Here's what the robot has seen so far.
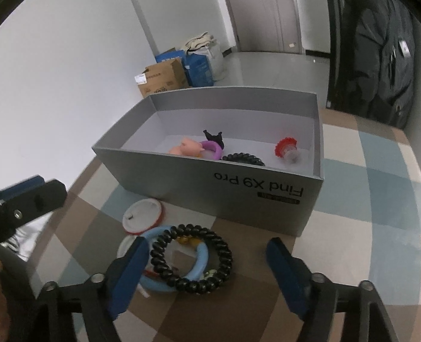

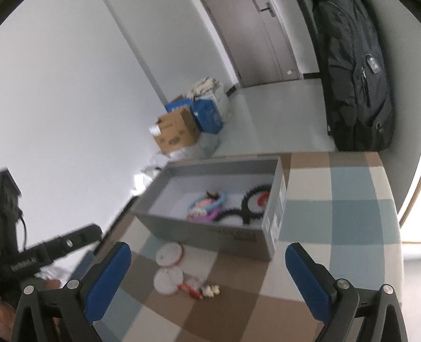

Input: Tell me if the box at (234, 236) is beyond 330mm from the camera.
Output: no
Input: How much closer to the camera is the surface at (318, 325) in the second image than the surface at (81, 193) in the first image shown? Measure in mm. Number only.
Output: 111
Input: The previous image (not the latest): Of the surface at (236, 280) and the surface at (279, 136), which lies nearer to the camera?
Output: surface at (236, 280)
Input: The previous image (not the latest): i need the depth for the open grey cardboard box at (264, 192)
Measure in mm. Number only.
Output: 94
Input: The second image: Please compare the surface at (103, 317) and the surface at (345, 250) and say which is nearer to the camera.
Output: surface at (345, 250)
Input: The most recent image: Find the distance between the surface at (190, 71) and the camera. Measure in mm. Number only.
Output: 1670
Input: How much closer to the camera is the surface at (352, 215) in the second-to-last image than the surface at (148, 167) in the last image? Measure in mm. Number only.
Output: 1134
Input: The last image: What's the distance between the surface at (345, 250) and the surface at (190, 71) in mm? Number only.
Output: 1903
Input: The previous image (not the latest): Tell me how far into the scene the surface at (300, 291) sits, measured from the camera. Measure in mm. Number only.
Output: 56
